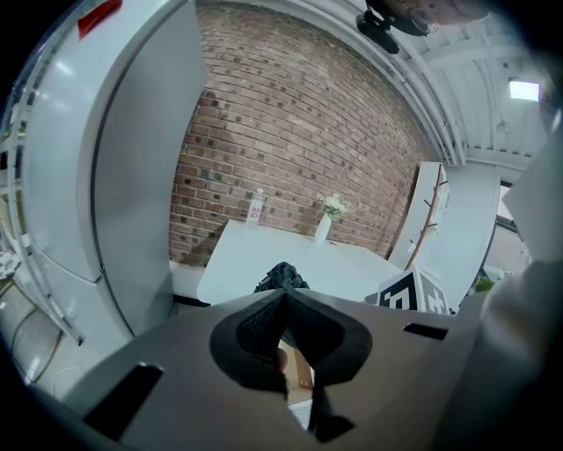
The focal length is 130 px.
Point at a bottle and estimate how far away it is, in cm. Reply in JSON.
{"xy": [255, 210], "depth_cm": 67.6}
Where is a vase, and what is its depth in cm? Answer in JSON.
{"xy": [325, 223], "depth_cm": 77.7}
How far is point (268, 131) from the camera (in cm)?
66.6
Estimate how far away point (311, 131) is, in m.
0.727
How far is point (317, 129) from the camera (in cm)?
72.9
